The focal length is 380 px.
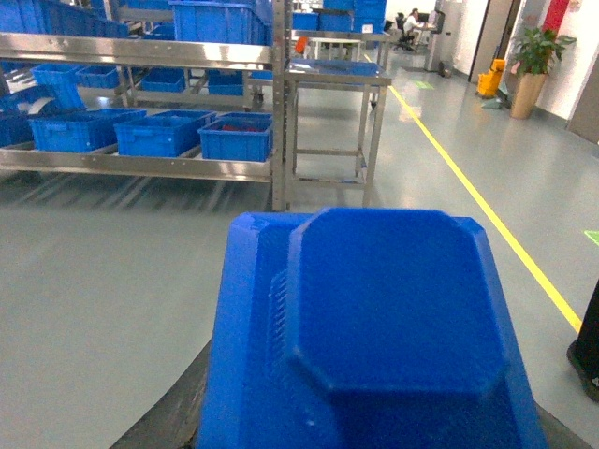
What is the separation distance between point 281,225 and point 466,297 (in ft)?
0.114

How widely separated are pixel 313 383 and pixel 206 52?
1.855 m

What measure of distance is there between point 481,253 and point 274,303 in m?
0.037

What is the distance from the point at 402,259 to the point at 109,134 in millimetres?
2467

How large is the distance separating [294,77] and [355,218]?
6.481 feet

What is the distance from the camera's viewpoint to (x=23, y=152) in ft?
6.369

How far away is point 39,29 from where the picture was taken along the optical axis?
165.8 cm

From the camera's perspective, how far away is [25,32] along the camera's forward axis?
1.666m

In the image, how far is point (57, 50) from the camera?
1.676 meters

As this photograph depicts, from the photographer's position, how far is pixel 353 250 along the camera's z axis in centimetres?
6.4

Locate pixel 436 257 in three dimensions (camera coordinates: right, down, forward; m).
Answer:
(0.022, 0.004, 0.065)

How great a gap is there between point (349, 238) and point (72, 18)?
2335 mm

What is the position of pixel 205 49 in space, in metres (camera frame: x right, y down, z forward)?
(-0.452, -0.815, 1.651)

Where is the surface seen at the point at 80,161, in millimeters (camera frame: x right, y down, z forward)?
(-1184, -380, 1955)

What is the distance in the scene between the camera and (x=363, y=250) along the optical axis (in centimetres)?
6.4

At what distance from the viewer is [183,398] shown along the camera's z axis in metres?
0.069

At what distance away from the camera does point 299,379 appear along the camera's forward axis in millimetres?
61

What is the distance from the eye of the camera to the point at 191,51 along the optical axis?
5.440 feet
